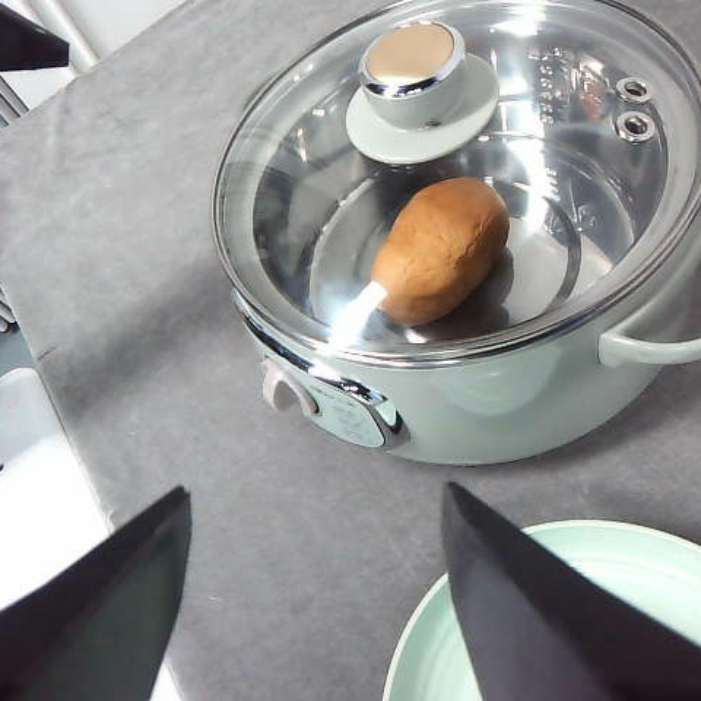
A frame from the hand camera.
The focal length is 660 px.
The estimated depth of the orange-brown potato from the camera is 344mm.
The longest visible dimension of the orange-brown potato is 88mm.
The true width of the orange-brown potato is 57mm.
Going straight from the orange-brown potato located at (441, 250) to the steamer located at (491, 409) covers 91mm.
